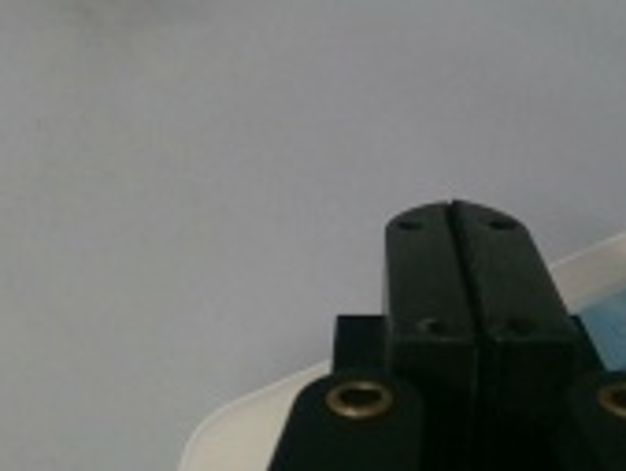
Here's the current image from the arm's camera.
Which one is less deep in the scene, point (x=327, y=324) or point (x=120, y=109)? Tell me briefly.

Going with point (x=327, y=324).

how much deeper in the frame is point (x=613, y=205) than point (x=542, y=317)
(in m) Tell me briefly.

Point (x=613, y=205) is 0.080 m farther back.

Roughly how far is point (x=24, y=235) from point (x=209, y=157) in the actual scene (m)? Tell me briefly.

Around 0.049 m.

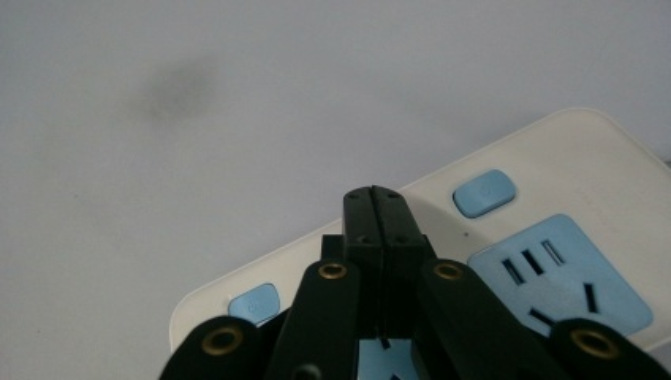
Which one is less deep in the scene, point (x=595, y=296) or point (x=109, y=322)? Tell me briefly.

Going with point (x=595, y=296).

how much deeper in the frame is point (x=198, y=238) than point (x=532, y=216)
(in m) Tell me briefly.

Point (x=198, y=238) is 0.058 m farther back.

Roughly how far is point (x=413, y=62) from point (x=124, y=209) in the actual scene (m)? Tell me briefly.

Around 0.172 m.

